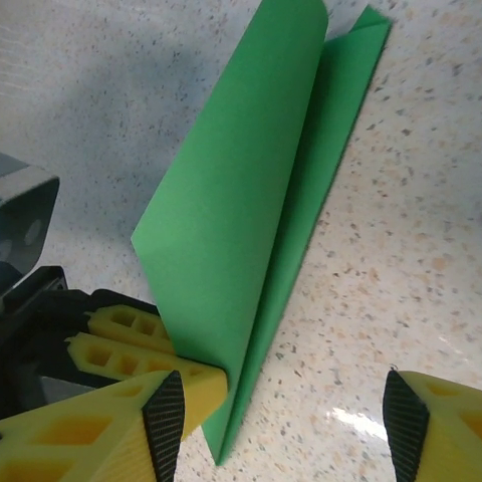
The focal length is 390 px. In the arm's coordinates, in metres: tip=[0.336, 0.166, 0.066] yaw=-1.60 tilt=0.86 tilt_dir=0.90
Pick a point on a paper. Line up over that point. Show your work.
Paper: at (247, 192)
Going straight down, the gripper lands at: (400, 344)
Error right in the image: about -0.036 m
Error up in the image: about 0.053 m
Image right, in the arm's axes = (cos(yaw), sin(yaw)) = (cos(-1.60), sin(-1.60)) = (-0.029, -1.000)
Image up, in the arm's axes = (-sin(yaw), cos(yaw)) = (1.000, -0.029)
Move = error right * image right + error up * image up = -0.036 * (-0.029, -1.000) + 0.053 * (1.000, -0.029) = (0.054, 0.034) m
Goal = tip + move = (0.336, 0.166) + (0.054, 0.034) = (0.390, 0.200) m
Length of the move = sqrt(0.054^2 + 0.034^2) = 0.064 m
Lined up before moving (within 0.02 m)? 0.064 >= 0.02, so no
